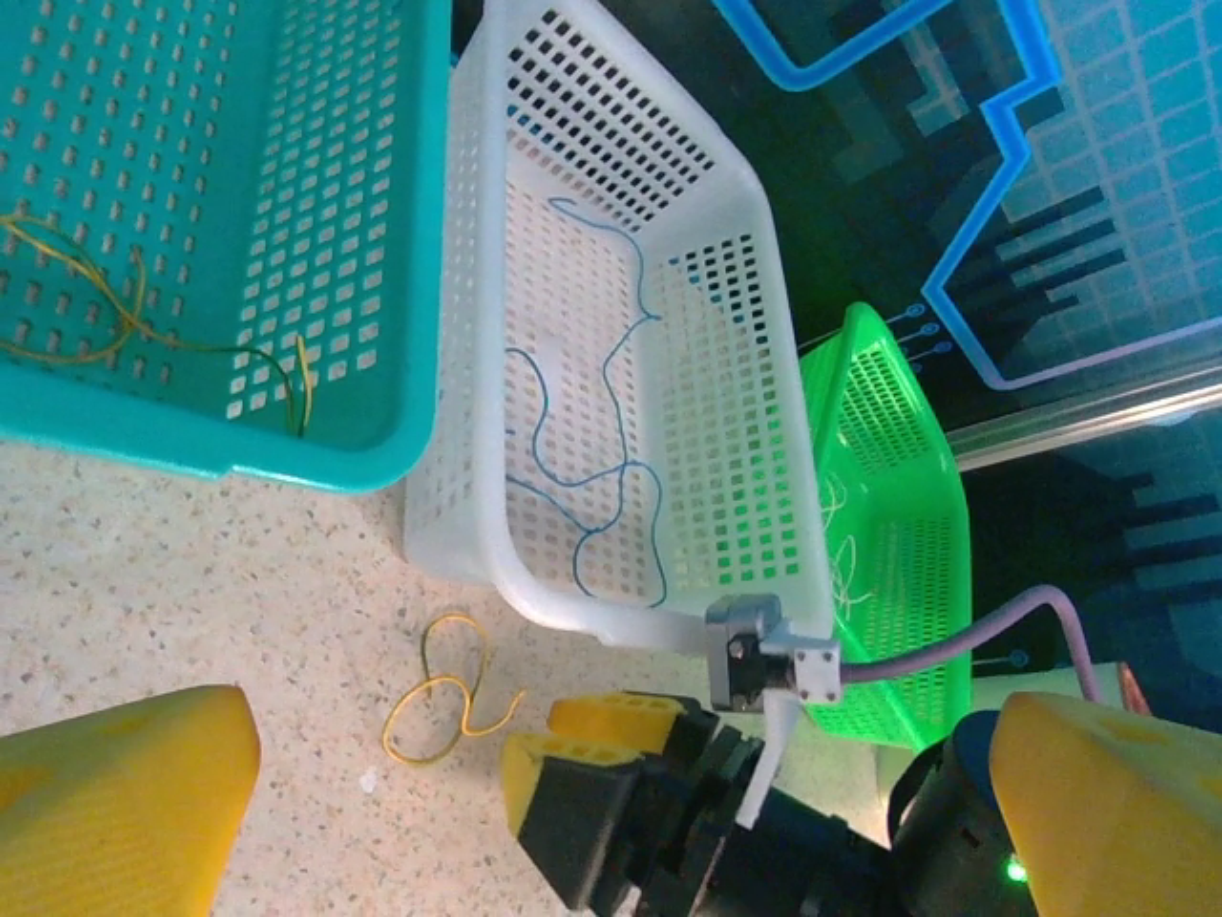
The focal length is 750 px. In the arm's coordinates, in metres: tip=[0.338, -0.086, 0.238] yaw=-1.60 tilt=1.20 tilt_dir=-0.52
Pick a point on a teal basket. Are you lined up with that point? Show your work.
Teal basket: at (252, 144)
Where the gripper would land if it went straight down: (39, 793)
Error right in the image ≈ -0.010 m (measured parallel to the ground, though from here the point appears right of the landing spot)
Error up in the image ≈ 0.260 m
Image right, in the arm's axes = (cos(yaw), sin(yaw)) = (cos(-1.60), sin(-1.60)) = (-0.029, -1.000)
Image up, in the arm's axes = (-sin(yaw), cos(yaw)) = (1.000, -0.029)
Move = error right × image right + error up × image up = -0.010 × (-0.029, -1.000) + 0.260 × (1.000, -0.029) = (0.260, 0.002) m
Goal = tip + move = (0.338, -0.086) + (0.260, 0.002) = (0.598, -0.084) m
Distance to move = √(0.260² + 0.002²) = 0.260 m
Lined up (within 0.02 m)? 0.260 ≥ 0.02, so no
